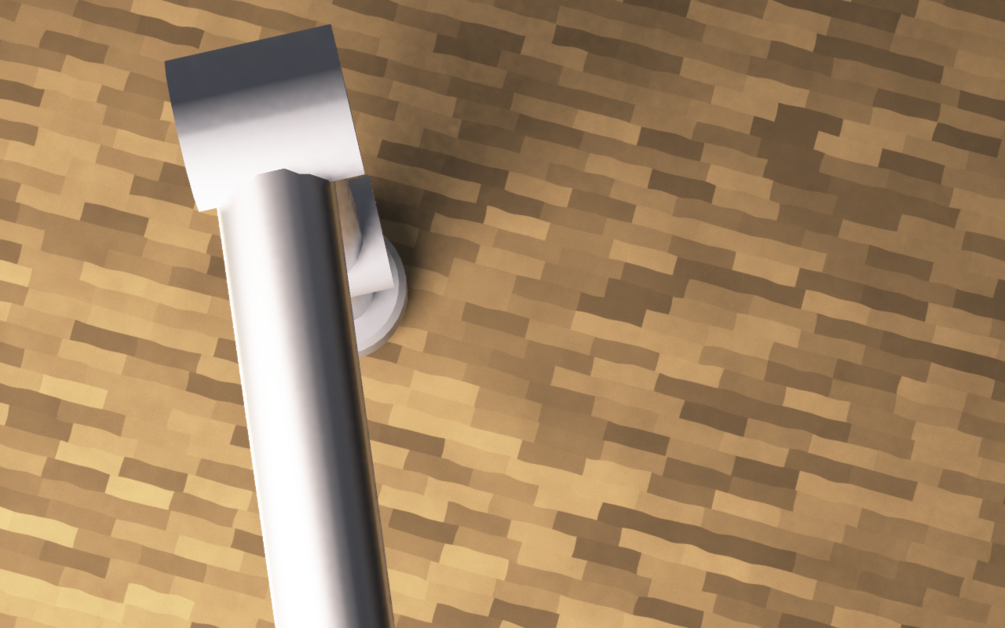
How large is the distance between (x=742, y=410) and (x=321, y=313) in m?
0.629

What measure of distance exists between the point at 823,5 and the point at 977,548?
32.6 centimetres

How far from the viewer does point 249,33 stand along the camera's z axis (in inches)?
72.53

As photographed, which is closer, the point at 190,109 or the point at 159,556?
the point at 190,109

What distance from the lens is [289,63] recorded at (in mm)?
1204

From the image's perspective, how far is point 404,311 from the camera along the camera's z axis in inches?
71.34

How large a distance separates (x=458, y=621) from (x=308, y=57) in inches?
25.62

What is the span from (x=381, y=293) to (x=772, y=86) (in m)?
0.260

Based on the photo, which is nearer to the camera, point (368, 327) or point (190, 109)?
point (190, 109)

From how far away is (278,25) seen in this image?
1.843m

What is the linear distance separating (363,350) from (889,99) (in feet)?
1.110

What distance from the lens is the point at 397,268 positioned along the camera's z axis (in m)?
1.788

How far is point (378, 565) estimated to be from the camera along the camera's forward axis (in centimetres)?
124.1

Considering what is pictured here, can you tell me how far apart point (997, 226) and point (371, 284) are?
402 mm

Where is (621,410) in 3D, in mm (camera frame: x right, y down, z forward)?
(68, 55, 1811)

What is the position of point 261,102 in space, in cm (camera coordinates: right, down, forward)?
(-9.1, -8.0, 119.9)

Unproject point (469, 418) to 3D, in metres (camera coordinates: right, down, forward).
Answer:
(-0.019, 0.060, 1.810)

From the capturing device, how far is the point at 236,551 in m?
1.800

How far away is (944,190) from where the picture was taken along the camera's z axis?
5.997 ft

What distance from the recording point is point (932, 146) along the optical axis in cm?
183.1
